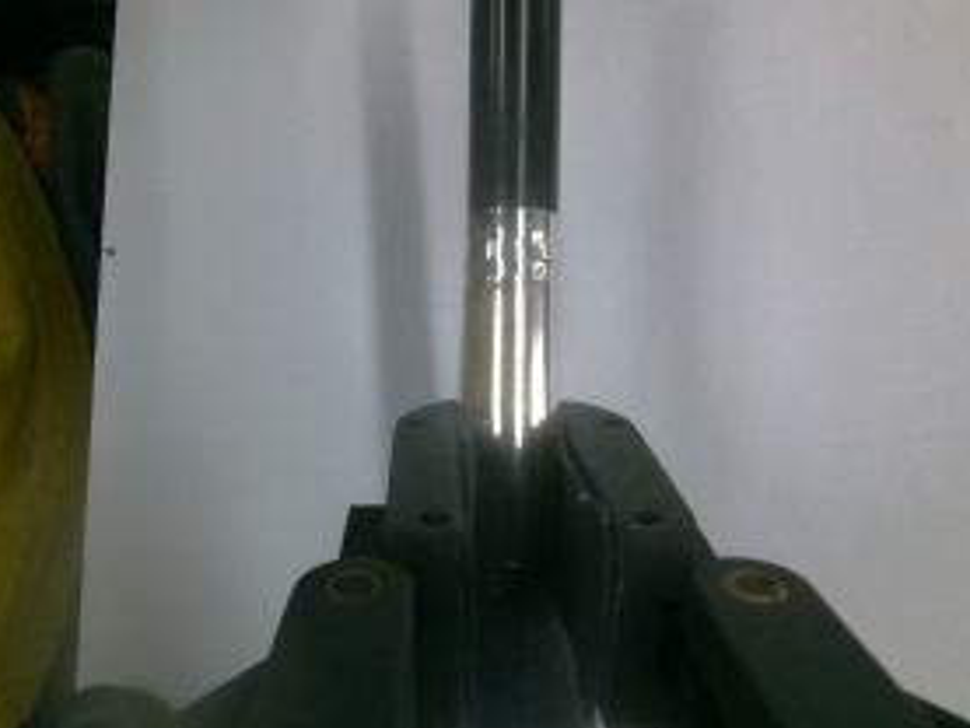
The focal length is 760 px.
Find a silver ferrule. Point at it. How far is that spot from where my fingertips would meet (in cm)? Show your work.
Where the fingertips would meet: at (500, 461), depth ~ 11.2 cm
Silver ferrule: at (509, 232), depth ~ 8.3 cm
Ahead = object depth - fingertip depth = 8.3 - 11.2 = -2.9 cm
Right of the fingertips ~ -0.1 cm
Down from the fingertips ~ -2.7 cm
Distance = sqrt(ahead**2 + right**2 + down**2) = sqrt((-2.9)**2 + (-0.1)**2 + (-2.7)**2) = 4.0 cm
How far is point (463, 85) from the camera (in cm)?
17.7
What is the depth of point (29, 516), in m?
0.229
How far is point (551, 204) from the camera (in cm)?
8.5
